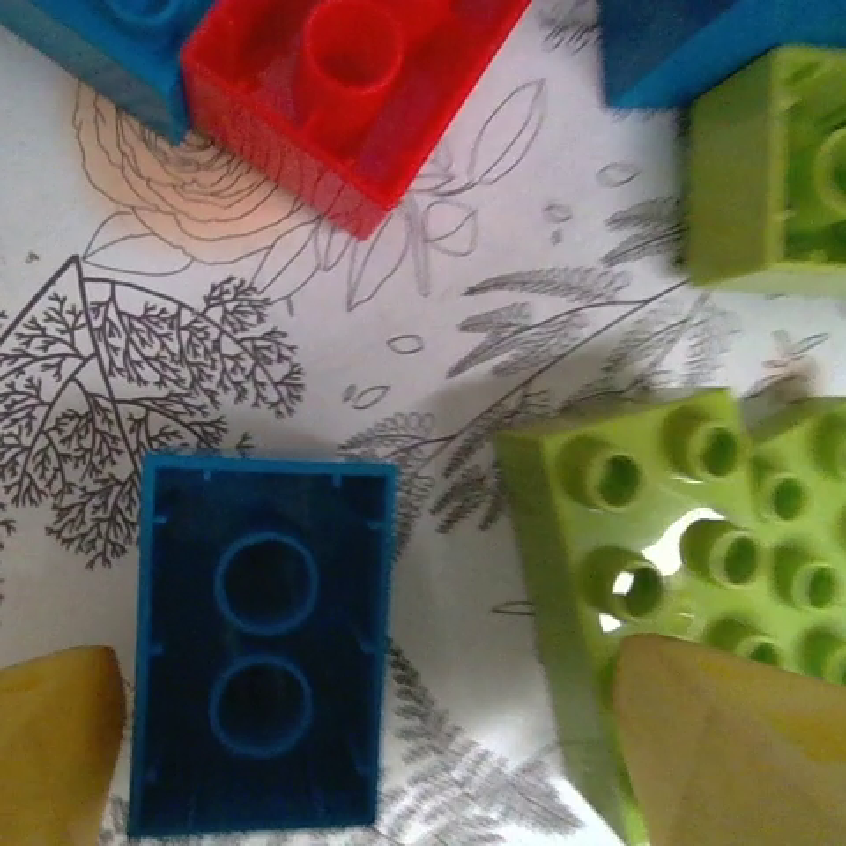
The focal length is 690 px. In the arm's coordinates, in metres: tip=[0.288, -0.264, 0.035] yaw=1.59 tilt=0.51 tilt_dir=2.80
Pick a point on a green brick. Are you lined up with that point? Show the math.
Green brick: pixel (801, 141)
Spot straight below the gripper: (368, 675)
Error right in the image ≈ 0.067 m
Error up in the image ≈ 0.077 m
Image right, in the arm's axes = (cos(yaw), sin(yaw)) = (cos(1.59), sin(1.59)) = (-0.019, 1.000)
Image up, in the arm's axes = (-sin(yaw), cos(yaw)) = (-1.000, -0.019)
Move = error right * image right + error up * image up = 0.067 * (-0.019, 1.000) + 0.077 * (-1.000, -0.019) = (-0.078, 0.066) m
New position = tip + move = (0.288, -0.264) + (-0.078, 0.066) = (0.210, -0.198) m
Distance to move = sqrt((-0.078)^2 + 0.066^2) = 0.102 m
Lined up (within 0.02 m)? 0.102 >= 0.02, so no
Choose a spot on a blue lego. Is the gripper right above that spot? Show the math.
Blue lego: pixel (268, 714)
Spot straight below the gripper: (368, 675)
Error right in the image ≈ -0.013 m
Error up in the image ≈ -0.005 m
Image right, in the arm's axes = (cos(yaw), sin(yaw)) = (cos(1.59), sin(1.59)) = (-0.019, 1.000)
Image up, in the arm's axes = (-sin(yaw), cos(yaw)) = (-1.000, -0.019)
Move = error right * image right + error up * image up = -0.013 * (-0.019, 1.000) + (-0.005) * (-1.000, -0.019) = (0.005, -0.013) m
New position = tip + move = (0.288, -0.264) + (0.005, -0.013) = (0.293, -0.277) m
Distance to move = sqrt(0.005^2 + (-0.013)^2) = 0.014 m
Lined up (within 0.02 m)? 0.014 < 0.02, so yes
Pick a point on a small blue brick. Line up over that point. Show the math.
Small blue brick: pixel (120, 44)
Spot straight below the gripper: (368, 675)
Error right in the image ≈ -0.030 m
Error up in the image ≈ 0.082 m
Image right, in the arm's axes = (cos(yaw), sin(yaw)) = (cos(1.59), sin(1.59)) = (-0.019, 1.000)
Image up, in the arm's axes = (-sin(yaw), cos(yaw)) = (-1.000, -0.019)
Move = error right * image right + error up * image up = -0.030 * (-0.019, 1.000) + 0.082 * (-1.000, -0.019) = (-0.081, -0.032) m
New position = tip + move = (0.288, -0.264) + (-0.081, -0.032) = (0.207, -0.296) m
Distance to move = sqrt((-0.081)^2 + (-0.032)^2) = 0.087 m
Lined up before the move (within 0.02 m)? 0.087 >= 0.02, so no
